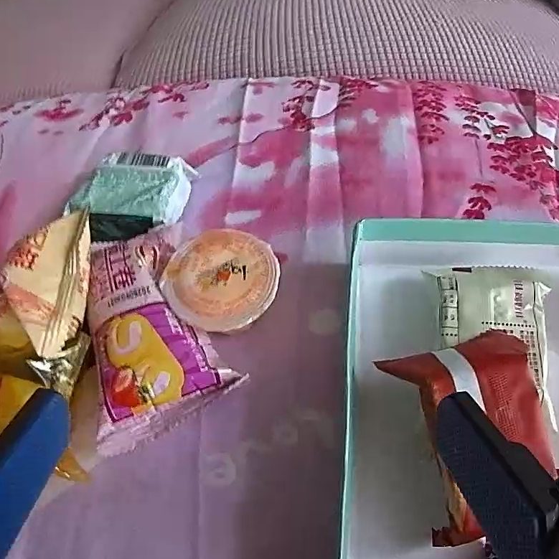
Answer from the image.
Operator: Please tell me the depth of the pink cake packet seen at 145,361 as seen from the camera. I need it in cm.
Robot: 16.5 centimetres
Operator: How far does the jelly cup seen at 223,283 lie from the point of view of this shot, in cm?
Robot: 18.0 centimetres
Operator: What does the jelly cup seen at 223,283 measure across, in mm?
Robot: 48 millimetres
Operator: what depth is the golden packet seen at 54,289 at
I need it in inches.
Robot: 6.4 inches
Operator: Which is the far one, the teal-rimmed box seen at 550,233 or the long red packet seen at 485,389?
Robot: The teal-rimmed box
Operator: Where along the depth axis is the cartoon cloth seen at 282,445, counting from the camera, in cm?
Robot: 16.8 centimetres
